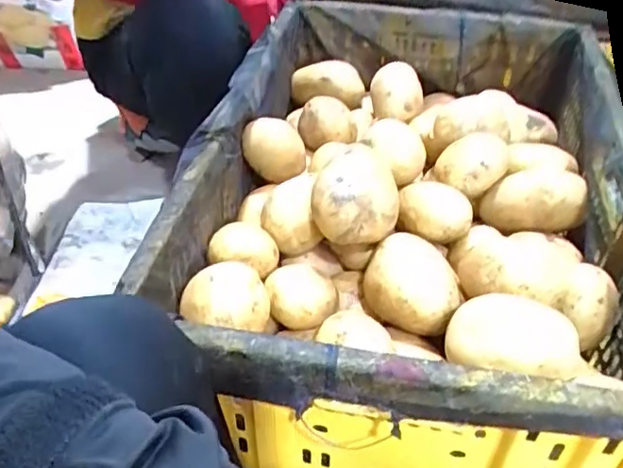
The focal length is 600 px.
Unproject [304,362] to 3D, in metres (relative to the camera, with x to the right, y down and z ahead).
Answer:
(-0.004, 0.079, 0.370)

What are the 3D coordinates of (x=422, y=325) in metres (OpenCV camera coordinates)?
(0.091, 0.075, 0.496)

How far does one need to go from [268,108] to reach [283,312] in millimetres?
248

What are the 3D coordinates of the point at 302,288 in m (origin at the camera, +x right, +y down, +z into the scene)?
(-0.008, 0.048, 0.528)

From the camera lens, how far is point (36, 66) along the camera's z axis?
1536 mm

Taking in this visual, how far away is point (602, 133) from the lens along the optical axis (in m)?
0.584

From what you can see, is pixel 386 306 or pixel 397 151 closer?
pixel 386 306

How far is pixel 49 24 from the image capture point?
1291 millimetres

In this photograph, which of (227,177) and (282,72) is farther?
(282,72)

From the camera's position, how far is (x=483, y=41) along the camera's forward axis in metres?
0.808

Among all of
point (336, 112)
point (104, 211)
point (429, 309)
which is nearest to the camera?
point (429, 309)

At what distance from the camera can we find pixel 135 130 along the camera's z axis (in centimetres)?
119.1

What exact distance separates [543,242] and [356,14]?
15.53 inches

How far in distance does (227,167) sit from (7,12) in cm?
102.4

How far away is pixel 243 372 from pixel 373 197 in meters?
0.203

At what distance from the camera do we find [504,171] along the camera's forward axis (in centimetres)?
60.6

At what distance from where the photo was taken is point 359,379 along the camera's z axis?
1.204 feet

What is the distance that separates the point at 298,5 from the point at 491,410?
22.21 inches

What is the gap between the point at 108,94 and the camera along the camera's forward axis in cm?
115.9

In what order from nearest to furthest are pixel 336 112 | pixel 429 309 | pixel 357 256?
1. pixel 429 309
2. pixel 357 256
3. pixel 336 112

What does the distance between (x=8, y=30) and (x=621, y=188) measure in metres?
1.403

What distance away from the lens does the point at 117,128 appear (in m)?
1.233

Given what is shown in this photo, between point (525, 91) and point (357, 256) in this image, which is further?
point (525, 91)
